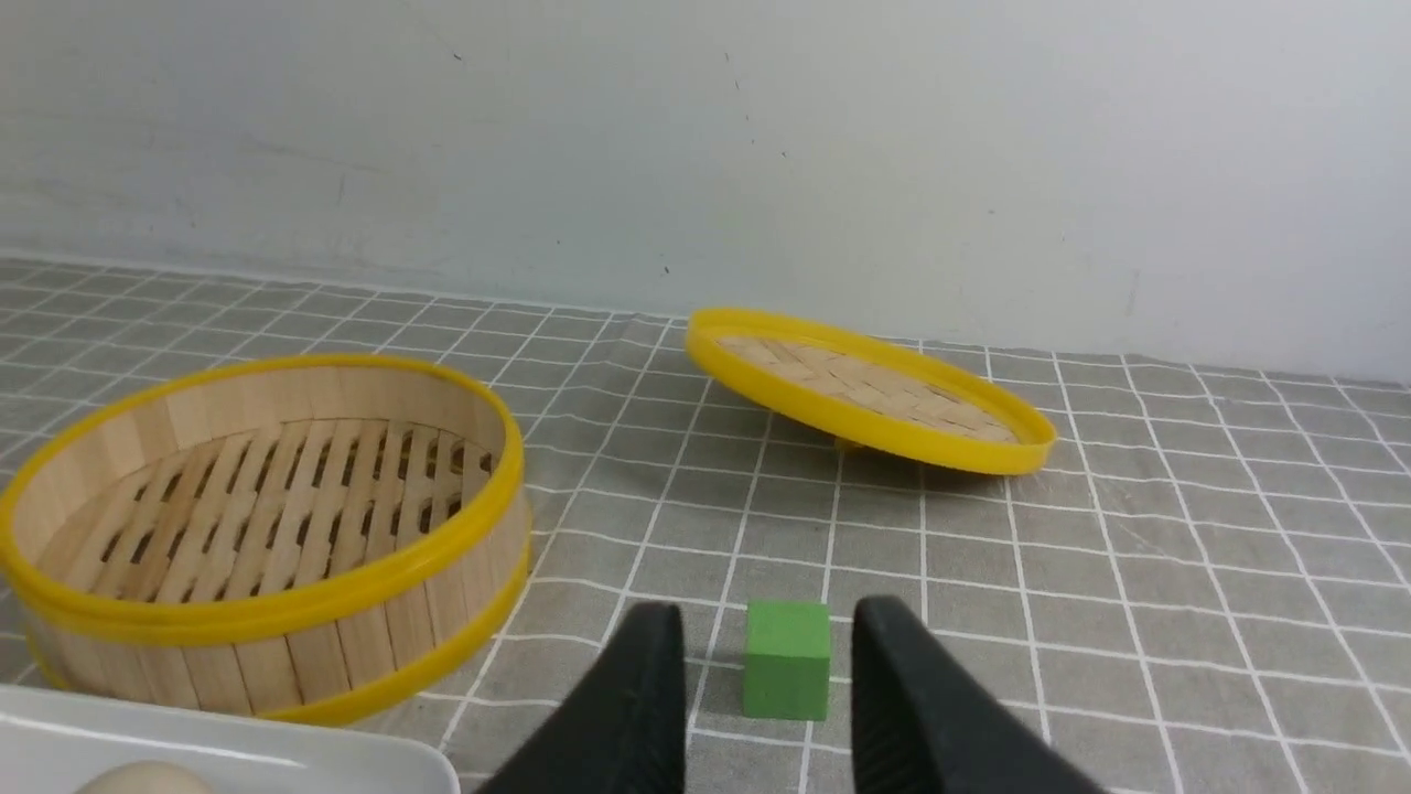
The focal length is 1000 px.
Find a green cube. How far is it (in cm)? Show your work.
Location: (786, 624)
Opposite edges: (784, 718), (790, 602)
Apparent span = sqrt((790 - 784)**2 + (718 - 602)**2) = 116 px
Actual span ~ 4.7 cm
Distance = focal length * actual span / apparent span = 1000 * 4.7 / 116 = 40.5 cm
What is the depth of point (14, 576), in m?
0.39
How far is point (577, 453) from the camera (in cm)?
59.5
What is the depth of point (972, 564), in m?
0.51
